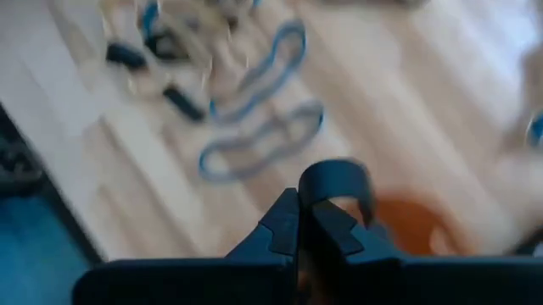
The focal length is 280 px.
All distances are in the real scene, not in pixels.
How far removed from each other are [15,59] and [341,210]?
46.1 cm

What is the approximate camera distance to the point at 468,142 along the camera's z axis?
331 millimetres

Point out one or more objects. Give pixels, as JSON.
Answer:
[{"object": "black band", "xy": [334, 180]}]

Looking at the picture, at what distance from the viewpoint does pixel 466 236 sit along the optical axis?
32.2cm

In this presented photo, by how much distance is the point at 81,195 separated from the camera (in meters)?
0.332

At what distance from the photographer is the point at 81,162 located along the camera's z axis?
13.18 inches

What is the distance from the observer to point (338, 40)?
1.123 feet

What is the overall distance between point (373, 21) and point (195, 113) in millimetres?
250

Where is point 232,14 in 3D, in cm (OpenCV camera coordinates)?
(-5.5, -17.2, 34.1)

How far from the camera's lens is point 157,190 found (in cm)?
33.1

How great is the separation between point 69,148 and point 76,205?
0.232 ft

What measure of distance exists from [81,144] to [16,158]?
0.062 m

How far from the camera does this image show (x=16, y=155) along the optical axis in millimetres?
309

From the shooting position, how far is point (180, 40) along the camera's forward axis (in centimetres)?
34.1

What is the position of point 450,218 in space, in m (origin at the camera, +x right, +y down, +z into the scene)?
(0.205, 0.077, 0.324)
